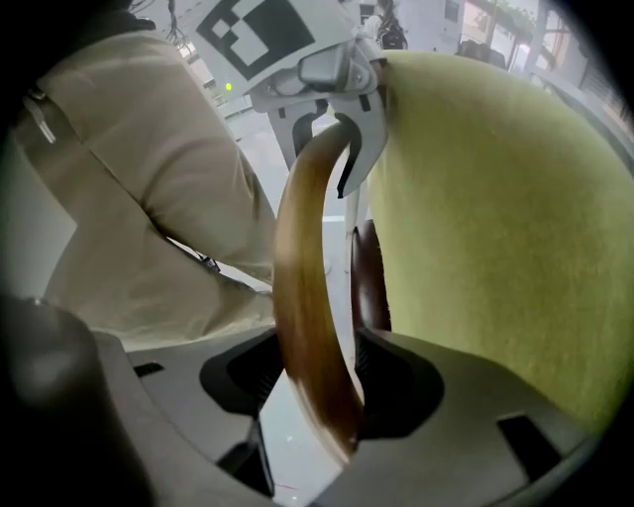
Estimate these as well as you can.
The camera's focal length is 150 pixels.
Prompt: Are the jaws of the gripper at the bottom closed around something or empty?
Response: They are closed around the curved brown piece.

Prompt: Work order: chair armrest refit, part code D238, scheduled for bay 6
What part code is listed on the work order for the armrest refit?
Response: The part code listed is D238.

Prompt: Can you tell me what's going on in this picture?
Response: A gripper in the foreground holds a curved brown wooden piece beside a yellow-green upholstered surface, while another gripper with a black-and-white marker is at the piece's upper end and a person in khaki trousers is on the left.

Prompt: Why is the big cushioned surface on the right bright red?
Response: It's yellow-green, not red.

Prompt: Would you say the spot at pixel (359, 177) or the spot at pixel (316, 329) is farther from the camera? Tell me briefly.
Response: I think the spot at pixel (359, 177).

